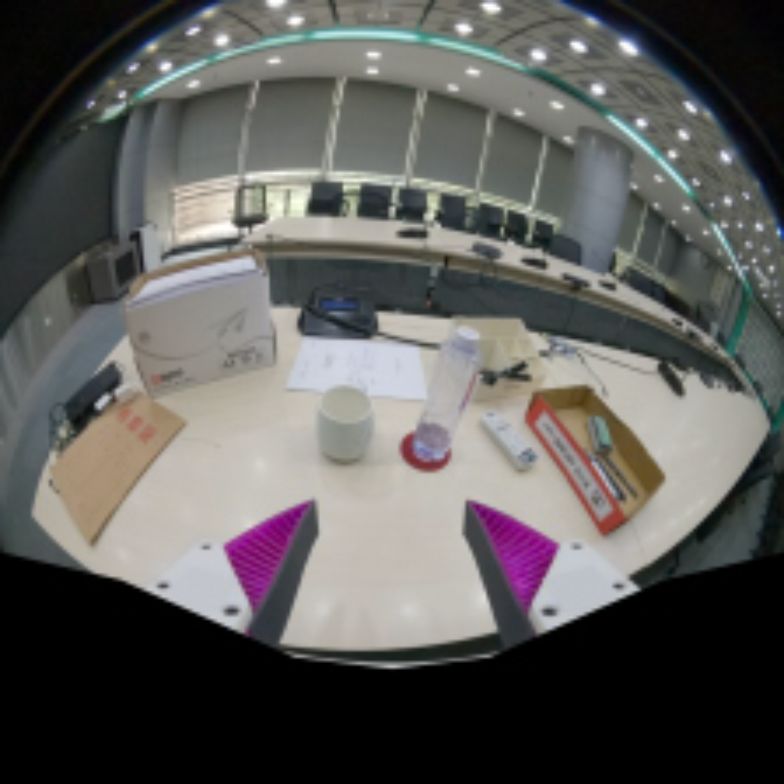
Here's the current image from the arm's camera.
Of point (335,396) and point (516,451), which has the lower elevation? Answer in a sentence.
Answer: It's point (516,451).
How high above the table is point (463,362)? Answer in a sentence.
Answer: It's 0.203 m up.
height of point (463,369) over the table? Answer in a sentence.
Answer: It's 0.195 m up.
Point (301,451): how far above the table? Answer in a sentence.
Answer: Its height is 0.000 m.
